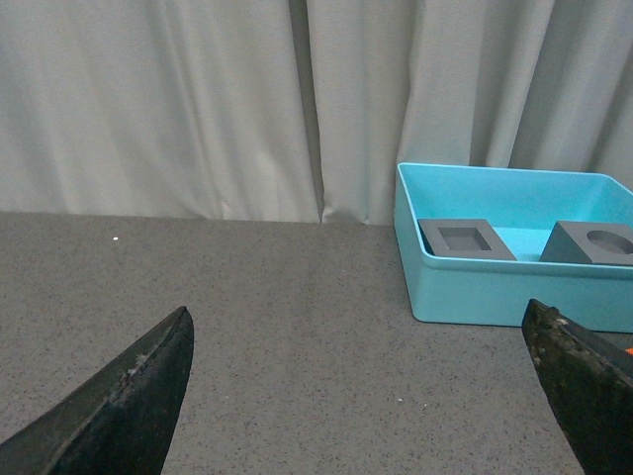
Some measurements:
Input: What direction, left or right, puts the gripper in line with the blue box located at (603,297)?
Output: The blue box located at (603,297) lies to the gripper's right.
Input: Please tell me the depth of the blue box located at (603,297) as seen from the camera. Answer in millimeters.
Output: The blue box located at (603,297) has a depth from the camera of 425 mm.
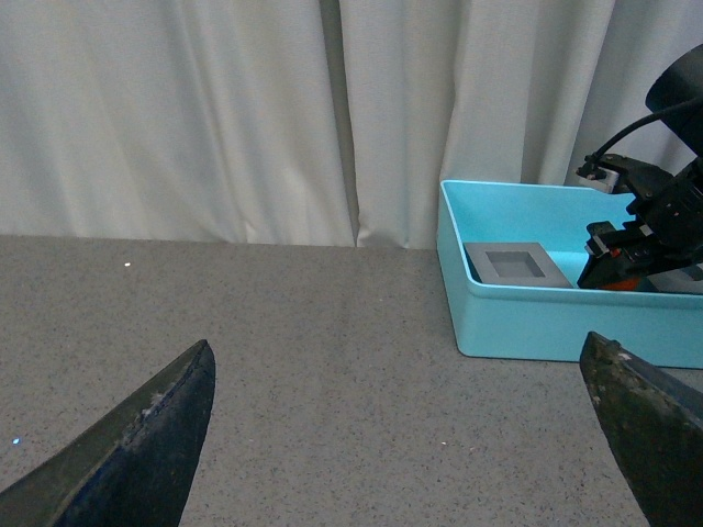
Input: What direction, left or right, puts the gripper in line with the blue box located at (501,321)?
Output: The blue box lies to the gripper's right.
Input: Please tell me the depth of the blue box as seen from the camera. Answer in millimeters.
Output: The blue box has a depth from the camera of 433 mm.
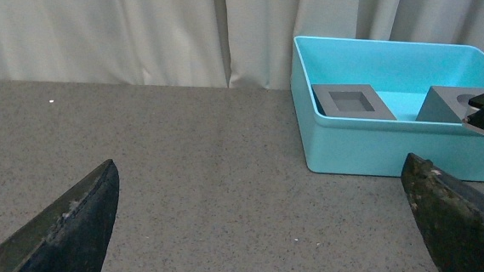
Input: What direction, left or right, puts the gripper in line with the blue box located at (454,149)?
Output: The blue box located at (454,149) lies to the gripper's right.
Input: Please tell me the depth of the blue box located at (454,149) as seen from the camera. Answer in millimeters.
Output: The blue box located at (454,149) has a depth from the camera of 425 mm.
